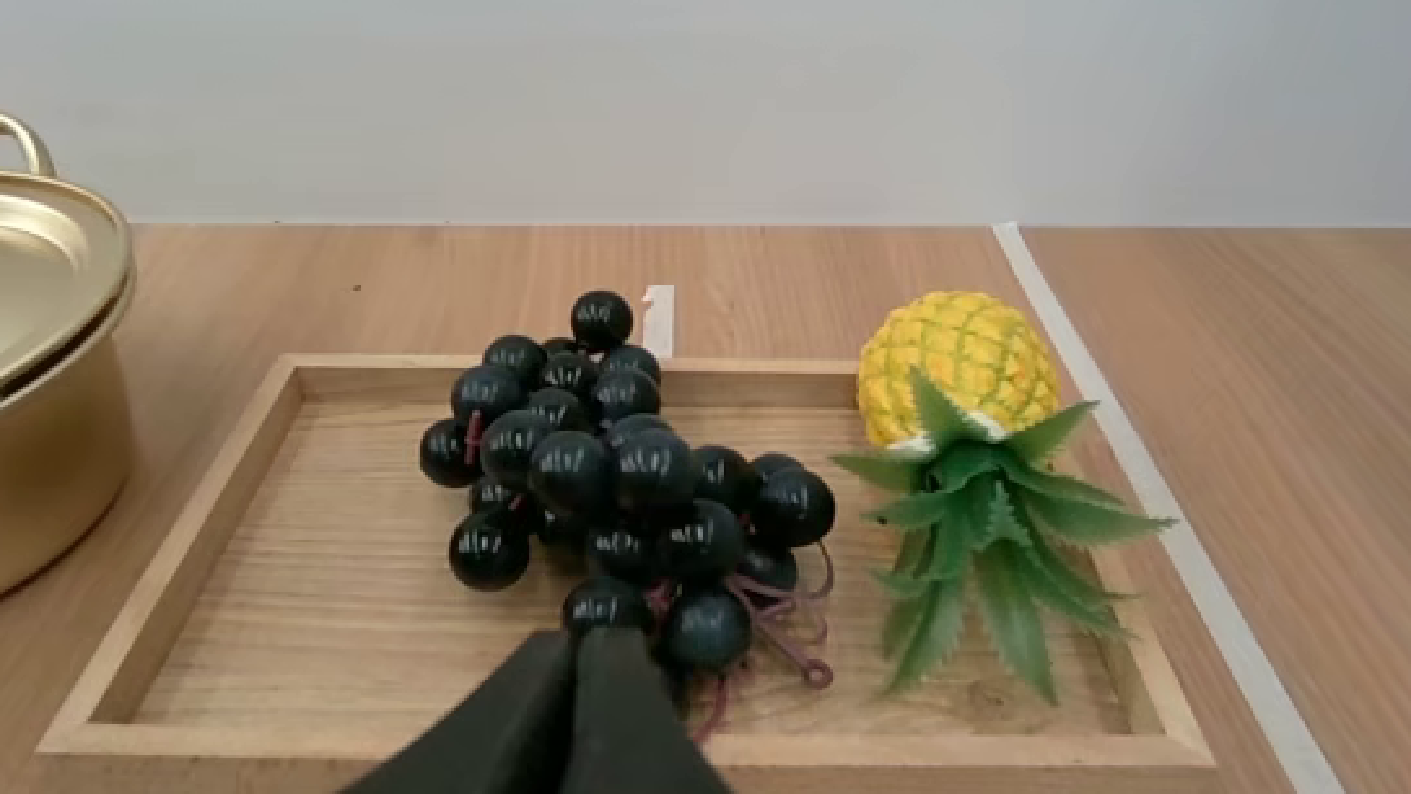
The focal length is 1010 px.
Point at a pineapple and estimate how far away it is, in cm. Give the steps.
Pixel: (960, 413)
Edge pixels: (952, 294), (1055, 701)
Apparent size = √((1055 - 952)² + (701 - 294)²) = 420 px
Actual size ≈ 11.6 cm
Distance = focal length · actual size / apparent size = 1010 · 11.6 / 420 = 27.9 cm
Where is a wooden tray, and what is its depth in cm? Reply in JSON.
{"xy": [296, 634], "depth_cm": 26.6}
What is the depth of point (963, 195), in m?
0.472
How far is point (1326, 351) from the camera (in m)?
0.395
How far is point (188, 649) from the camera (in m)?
0.261
